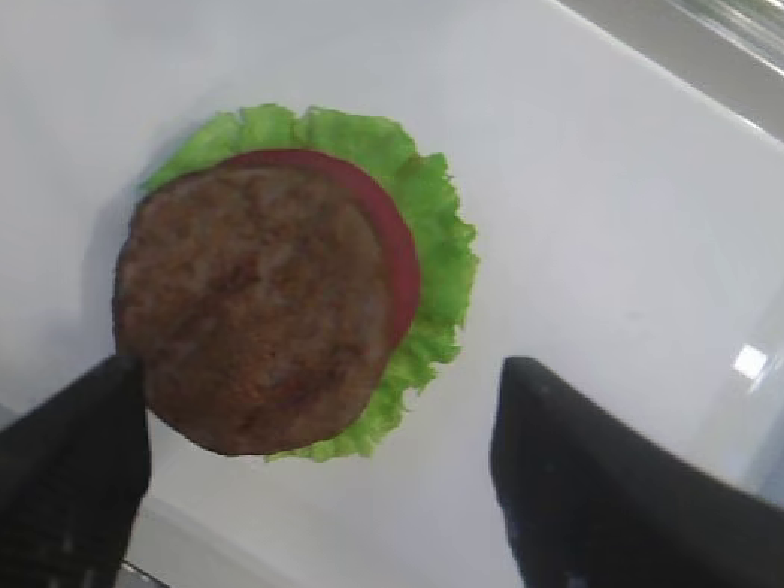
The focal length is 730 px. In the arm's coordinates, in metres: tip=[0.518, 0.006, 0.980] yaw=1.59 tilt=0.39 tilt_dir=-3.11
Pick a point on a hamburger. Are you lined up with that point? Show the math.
Hamburger: at (297, 261)
Spot straight below the gripper: (324, 347)
Gap right in the image ~ -0.008 m
Gap up in the image ~ 0.026 m
Image right, in the arm's axes = (cos(yaw), sin(yaw)) = (cos(1.59), sin(1.59)) = (-0.019, 1.000)
Image up, in the arm's axes = (-sin(yaw), cos(yaw)) = (-1.000, -0.019)
Move = gap right * image right + gap up * image up = -0.008 * (-0.019, 1.000) + 0.026 * (-1.000, -0.019) = (-0.026, -0.008) m
Goal = tip + move = (0.518, 0.006) + (-0.026, -0.008) = (0.492, -0.002) m
Distance to move = sqrt((-0.026)**2 + (-0.008)**2) = 0.027 m
Lined up (within 0.02 m)? 0.027 >= 0.02, so no
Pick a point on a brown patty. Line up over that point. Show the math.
Brown patty: at (254, 297)
Spot straight below the gripper: (324, 347)
Gap right in the image ~ -0.022 m
Gap up in the image ~ 0.015 m
Image right, in the arm's axes = (cos(yaw), sin(yaw)) = (cos(1.59), sin(1.59)) = (-0.019, 1.000)
Image up, in the arm's axes = (-sin(yaw), cos(yaw)) = (-1.000, -0.019)
Move = gap right * image right + gap up * image up = -0.022 * (-0.019, 1.000) + 0.015 * (-1.000, -0.019) = (-0.015, -0.022) m
Goal = tip + move = (0.518, 0.006) + (-0.015, -0.022) = (0.503, -0.016) m
Distance to move = sqrt((-0.015)**2 + (-0.022)**2) = 0.027 m
Lined up already (within 0.02 m)? 0.027 >= 0.02, so no
